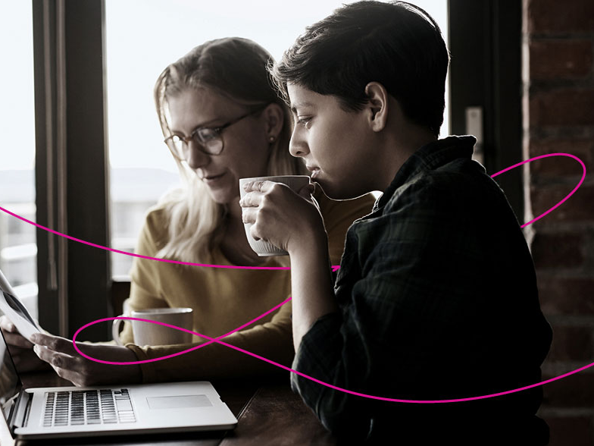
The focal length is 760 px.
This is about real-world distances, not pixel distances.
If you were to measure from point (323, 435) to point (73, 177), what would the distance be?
123 cm

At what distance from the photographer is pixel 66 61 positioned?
1854 millimetres

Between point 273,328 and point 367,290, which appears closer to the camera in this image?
point 367,290

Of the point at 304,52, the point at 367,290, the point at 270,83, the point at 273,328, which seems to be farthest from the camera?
the point at 270,83

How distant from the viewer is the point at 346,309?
2.74 feet

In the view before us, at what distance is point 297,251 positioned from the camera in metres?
0.89

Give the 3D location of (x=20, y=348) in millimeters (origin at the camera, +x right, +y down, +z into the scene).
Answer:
(-420, 191, 1165)

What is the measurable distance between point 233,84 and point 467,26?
612 mm

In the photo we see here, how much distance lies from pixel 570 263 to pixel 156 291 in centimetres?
85

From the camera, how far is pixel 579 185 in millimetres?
1551

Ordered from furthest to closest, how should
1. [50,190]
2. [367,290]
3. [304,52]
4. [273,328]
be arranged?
[50,190]
[273,328]
[304,52]
[367,290]

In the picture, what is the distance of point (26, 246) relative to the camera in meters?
1.99

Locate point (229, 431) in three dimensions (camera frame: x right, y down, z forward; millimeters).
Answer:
(-73, 225, 828)

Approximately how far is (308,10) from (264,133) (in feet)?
1.54

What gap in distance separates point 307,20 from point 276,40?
0.29ft

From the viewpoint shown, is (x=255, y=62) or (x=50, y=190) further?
(x=50, y=190)

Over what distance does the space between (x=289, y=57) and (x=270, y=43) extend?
2.88 ft

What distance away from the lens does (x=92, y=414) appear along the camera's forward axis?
89 centimetres

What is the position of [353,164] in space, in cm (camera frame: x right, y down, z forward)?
(7, -7, 98)

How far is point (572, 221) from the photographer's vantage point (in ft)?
5.12

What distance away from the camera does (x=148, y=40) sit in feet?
6.19

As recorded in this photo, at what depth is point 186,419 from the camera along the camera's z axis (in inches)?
33.5

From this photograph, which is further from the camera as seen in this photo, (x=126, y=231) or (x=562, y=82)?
(x=126, y=231)
